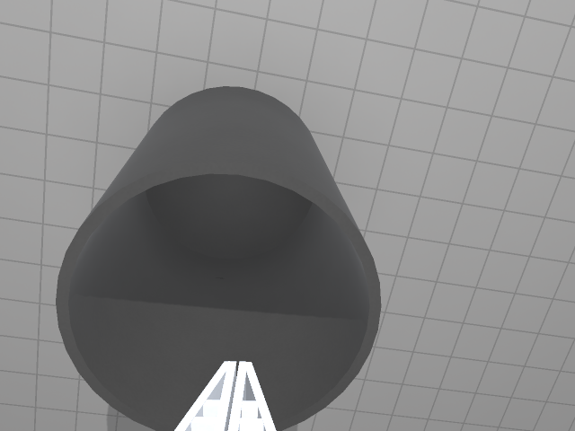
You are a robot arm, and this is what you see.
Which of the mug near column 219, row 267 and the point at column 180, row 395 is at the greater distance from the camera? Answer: The mug near column 219, row 267, by depth.
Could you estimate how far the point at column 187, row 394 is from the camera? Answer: It's roughly 16.3 cm from the lens.
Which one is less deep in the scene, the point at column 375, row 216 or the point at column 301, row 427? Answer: The point at column 375, row 216, by the look of it.
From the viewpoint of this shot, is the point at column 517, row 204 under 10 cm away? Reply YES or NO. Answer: NO
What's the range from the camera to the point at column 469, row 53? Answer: That's 23.0 cm.
